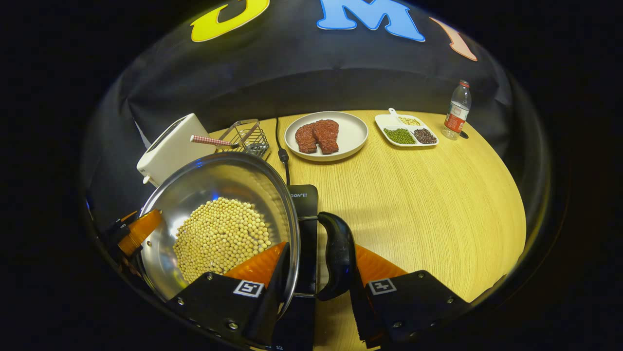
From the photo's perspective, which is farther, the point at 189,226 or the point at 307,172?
the point at 307,172

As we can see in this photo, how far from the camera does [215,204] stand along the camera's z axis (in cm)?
21.0

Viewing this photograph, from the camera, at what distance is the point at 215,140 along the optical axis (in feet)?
0.90

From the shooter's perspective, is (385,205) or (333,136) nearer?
(385,205)

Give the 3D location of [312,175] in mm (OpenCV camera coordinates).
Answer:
(1, -11, 329)

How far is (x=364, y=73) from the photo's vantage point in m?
0.35

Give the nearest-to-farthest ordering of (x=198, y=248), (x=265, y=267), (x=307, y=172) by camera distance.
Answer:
(x=265, y=267) → (x=198, y=248) → (x=307, y=172)

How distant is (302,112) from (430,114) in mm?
495

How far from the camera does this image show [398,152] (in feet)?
1.08

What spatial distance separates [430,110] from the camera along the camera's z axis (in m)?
0.41

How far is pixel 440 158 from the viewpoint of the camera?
292 millimetres

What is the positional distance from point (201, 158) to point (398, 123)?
1.609 ft

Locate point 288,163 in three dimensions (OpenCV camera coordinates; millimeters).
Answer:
(-56, -45, 364)

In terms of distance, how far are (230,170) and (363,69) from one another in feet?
1.54

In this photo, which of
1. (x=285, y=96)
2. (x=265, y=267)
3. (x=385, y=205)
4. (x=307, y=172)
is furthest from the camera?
(x=285, y=96)

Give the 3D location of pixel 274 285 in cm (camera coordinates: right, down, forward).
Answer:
(-2.3, 7.2, 7.1)

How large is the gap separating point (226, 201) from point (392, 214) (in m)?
0.27

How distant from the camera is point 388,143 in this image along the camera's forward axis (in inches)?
14.01

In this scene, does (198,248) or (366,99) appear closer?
(198,248)

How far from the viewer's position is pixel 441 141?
326 millimetres

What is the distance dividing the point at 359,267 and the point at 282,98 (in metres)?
0.52

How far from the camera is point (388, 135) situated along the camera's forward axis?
1.172ft

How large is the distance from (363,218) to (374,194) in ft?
0.19
